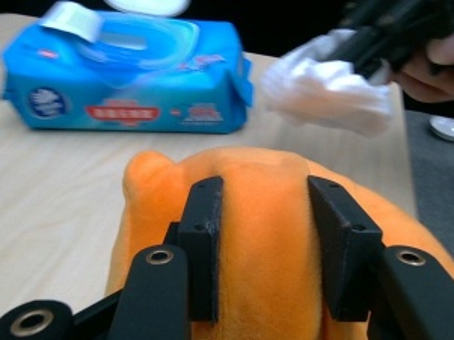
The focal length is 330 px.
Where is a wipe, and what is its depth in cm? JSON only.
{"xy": [315, 94], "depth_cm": 14.8}
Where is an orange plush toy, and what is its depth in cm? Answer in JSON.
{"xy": [276, 327], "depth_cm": 8.1}
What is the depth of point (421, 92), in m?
0.226
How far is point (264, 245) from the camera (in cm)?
8.8
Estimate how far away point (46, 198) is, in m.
0.236
